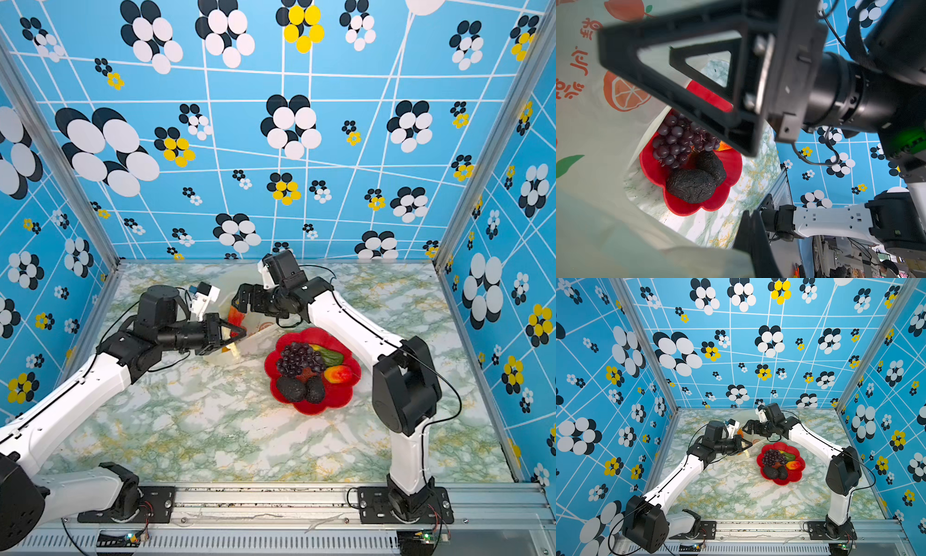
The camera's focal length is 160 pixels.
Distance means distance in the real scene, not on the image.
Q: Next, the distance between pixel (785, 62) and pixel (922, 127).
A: 13.4 cm
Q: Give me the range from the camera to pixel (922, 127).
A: 11.0 cm
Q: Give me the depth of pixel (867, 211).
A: 33.0 cm
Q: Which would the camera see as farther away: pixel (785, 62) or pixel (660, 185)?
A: Pixel (660, 185)
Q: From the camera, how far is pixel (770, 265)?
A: 5.8 cm
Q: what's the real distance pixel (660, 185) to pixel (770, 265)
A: 23.2 cm
